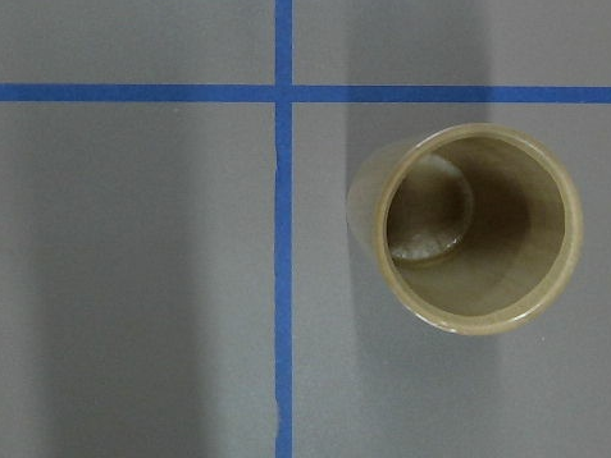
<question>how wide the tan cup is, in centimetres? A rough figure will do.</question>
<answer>It's about 8cm across.</answer>
